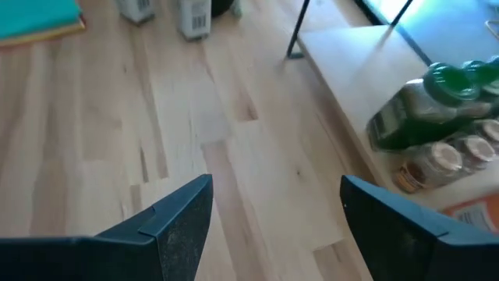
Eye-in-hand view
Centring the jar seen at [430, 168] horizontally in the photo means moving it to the left.
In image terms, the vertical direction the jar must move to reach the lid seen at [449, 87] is up.
